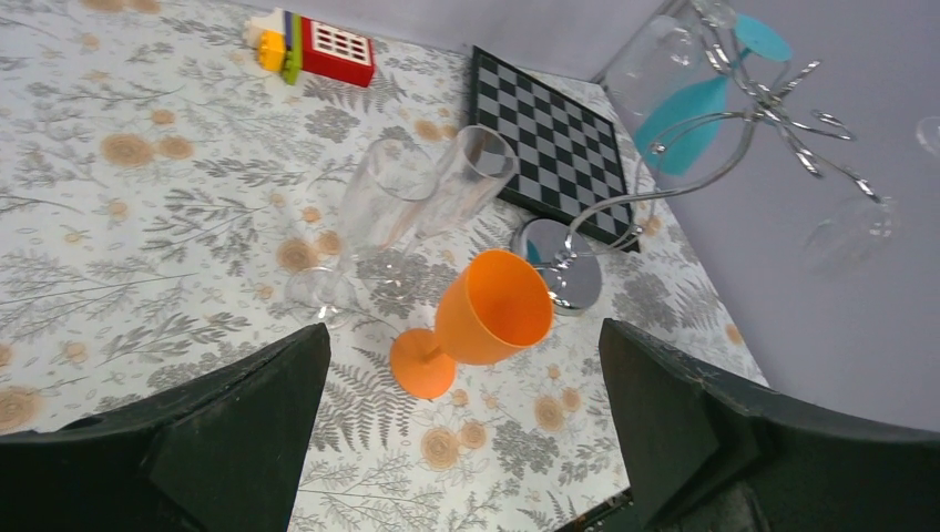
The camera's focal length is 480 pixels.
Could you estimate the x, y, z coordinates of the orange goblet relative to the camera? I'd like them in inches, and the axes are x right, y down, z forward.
(0.8, 1.4, 16.8)
